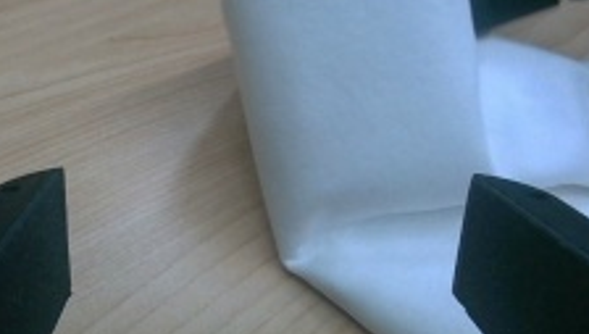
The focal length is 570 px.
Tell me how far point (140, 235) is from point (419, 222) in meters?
0.089

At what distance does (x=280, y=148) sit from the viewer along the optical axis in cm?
17.5

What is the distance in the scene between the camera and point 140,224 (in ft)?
0.587

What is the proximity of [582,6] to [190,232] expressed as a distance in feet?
1.016

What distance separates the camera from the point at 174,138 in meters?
0.207

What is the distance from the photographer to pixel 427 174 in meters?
0.181

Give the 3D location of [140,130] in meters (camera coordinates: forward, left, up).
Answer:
(0.204, 0.057, 0.014)

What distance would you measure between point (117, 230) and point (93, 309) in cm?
2.8

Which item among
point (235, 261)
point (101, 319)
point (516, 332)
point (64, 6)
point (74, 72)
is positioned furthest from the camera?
point (64, 6)

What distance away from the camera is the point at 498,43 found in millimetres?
231

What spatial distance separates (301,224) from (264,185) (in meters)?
0.017

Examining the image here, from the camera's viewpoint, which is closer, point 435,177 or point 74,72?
point 435,177

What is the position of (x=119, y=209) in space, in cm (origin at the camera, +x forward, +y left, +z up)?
(18.0, 5.7, -1.4)

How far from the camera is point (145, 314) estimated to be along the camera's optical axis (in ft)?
0.526

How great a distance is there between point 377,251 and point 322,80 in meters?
0.056

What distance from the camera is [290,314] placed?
0.175m

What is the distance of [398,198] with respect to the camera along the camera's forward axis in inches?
7.21

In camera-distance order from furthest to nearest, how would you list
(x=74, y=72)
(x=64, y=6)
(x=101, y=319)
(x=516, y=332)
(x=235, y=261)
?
(x=64, y=6), (x=74, y=72), (x=235, y=261), (x=101, y=319), (x=516, y=332)

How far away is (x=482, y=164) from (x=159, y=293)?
0.106m

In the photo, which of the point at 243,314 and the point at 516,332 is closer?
the point at 516,332

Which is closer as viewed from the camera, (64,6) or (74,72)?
(74,72)

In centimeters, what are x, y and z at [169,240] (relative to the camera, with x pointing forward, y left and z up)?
(17.8, 4.0, -2.3)

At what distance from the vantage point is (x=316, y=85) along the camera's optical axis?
16.9cm
